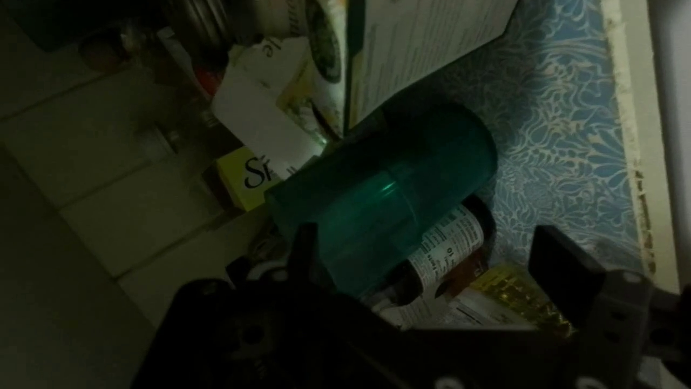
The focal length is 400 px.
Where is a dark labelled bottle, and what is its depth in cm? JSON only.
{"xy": [464, 228], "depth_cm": 29.5}
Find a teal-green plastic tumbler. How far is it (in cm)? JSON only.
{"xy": [375, 192], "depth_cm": 22.3}
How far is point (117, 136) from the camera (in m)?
0.35
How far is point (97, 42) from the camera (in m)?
0.28
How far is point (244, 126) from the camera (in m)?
0.18
